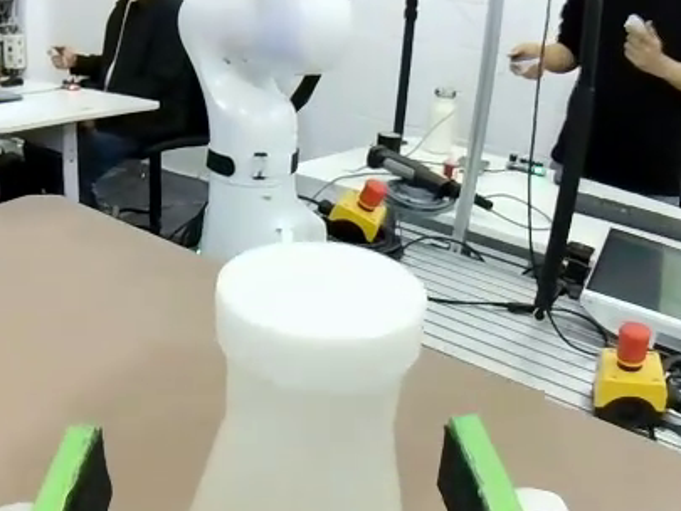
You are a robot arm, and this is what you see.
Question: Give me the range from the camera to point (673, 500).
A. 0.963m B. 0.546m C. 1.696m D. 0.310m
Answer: D

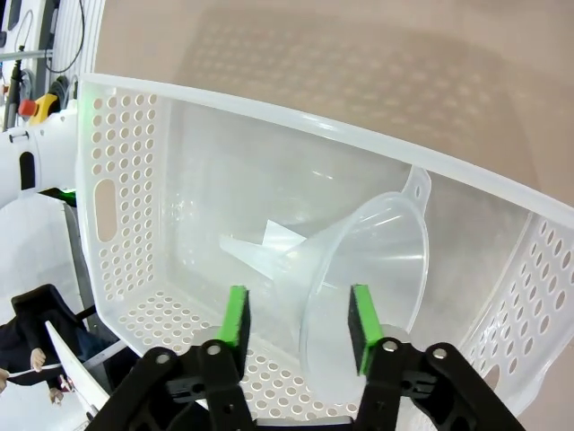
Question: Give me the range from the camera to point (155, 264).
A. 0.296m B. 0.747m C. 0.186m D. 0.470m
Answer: A

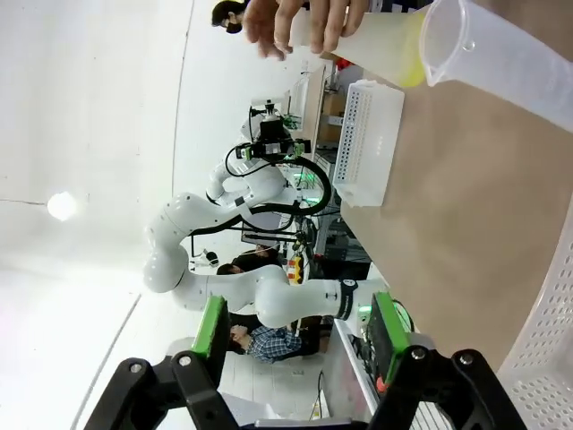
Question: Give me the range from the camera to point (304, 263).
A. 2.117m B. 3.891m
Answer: A

